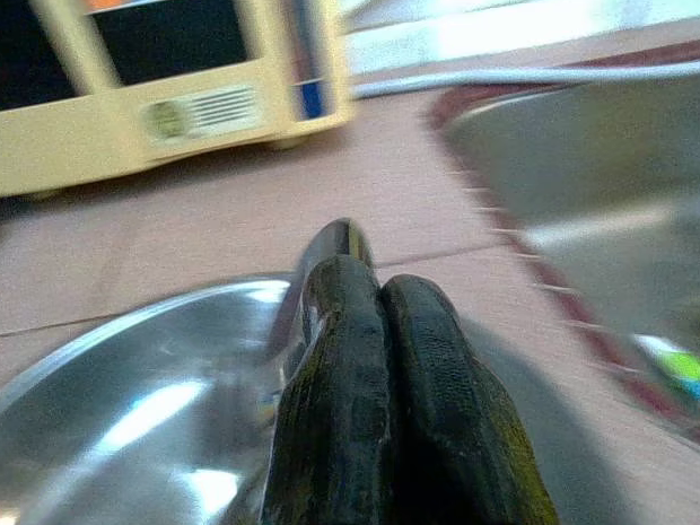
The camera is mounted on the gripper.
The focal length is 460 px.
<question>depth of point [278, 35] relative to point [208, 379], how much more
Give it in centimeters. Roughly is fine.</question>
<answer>6 cm.</answer>
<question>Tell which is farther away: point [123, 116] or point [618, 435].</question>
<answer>Point [123, 116].</answer>
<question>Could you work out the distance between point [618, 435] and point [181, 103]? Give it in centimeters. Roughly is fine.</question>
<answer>23 cm.</answer>
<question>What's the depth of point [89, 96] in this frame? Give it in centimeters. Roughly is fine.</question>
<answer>22 cm.</answer>
